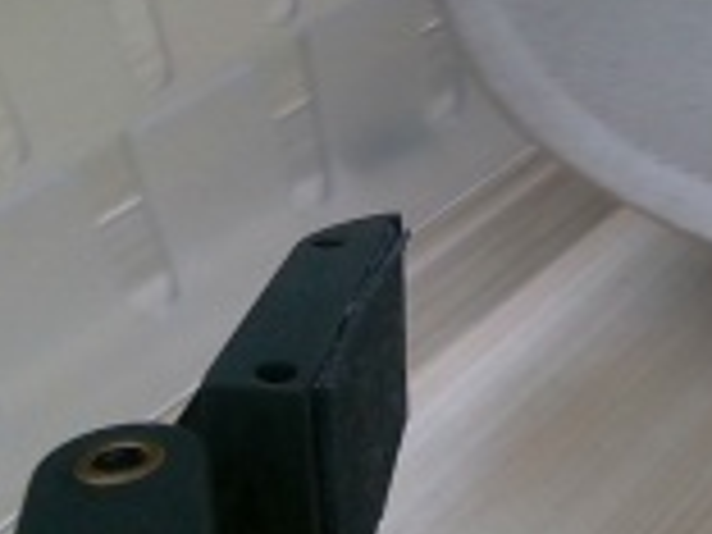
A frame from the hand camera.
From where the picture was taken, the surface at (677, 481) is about 19 centimeters away.
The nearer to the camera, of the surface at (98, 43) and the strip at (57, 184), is the strip at (57, 184).
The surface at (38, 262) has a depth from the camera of 19 centimeters.
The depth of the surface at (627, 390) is 21 centimeters.
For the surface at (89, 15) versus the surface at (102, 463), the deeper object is the surface at (89, 15).
